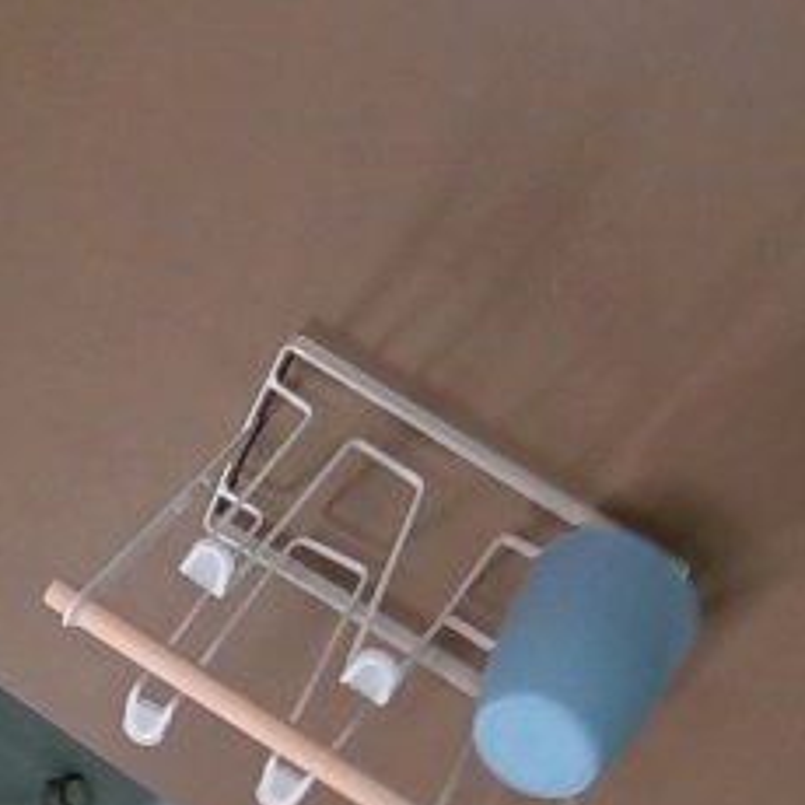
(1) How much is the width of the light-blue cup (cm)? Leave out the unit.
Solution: 7.2
